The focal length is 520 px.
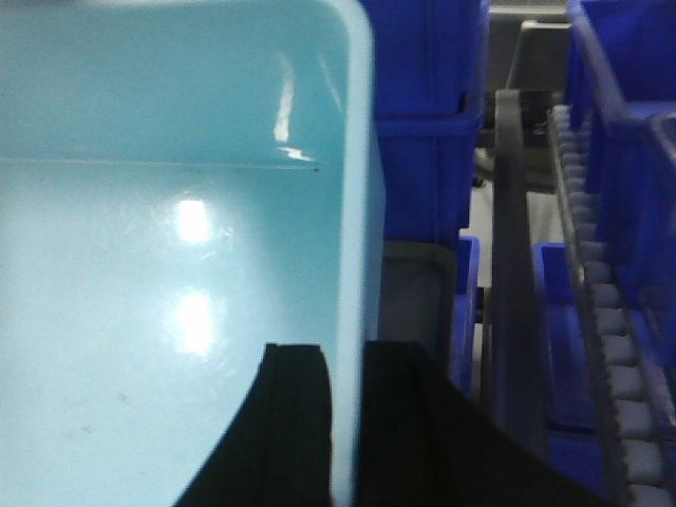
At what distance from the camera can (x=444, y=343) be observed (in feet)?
1.609

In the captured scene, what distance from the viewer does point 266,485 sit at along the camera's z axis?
7.4 cm

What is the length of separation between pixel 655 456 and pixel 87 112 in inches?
17.02

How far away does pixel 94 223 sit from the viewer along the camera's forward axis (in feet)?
0.740

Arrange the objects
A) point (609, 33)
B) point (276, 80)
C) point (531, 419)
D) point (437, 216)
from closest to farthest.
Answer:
point (276, 80), point (531, 419), point (437, 216), point (609, 33)

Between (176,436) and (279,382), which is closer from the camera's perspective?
(279,382)

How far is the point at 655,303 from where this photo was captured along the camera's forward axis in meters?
0.478

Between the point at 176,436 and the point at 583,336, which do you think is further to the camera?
the point at 583,336

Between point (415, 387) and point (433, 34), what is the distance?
430 millimetres

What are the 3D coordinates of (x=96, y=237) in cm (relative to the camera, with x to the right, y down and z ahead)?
(-10.2, 0.0, 22.3)

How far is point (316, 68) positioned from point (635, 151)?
407mm

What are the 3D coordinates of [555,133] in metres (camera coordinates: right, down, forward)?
(0.348, -0.165, 0.843)

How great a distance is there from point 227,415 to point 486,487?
0.149m

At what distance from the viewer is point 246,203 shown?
0.235 metres

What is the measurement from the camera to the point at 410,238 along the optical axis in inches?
23.98

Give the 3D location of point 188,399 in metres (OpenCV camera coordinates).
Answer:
(-0.058, 0.063, 0.203)

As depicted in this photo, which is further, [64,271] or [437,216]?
[437,216]

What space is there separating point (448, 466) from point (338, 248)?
0.162 meters

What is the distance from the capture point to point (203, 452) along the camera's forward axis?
0.197m

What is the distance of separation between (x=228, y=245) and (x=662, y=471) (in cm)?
35.8

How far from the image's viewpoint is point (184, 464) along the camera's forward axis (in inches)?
7.72

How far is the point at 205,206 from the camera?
0.763ft

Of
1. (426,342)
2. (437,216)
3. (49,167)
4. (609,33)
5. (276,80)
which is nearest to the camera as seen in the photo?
(276,80)
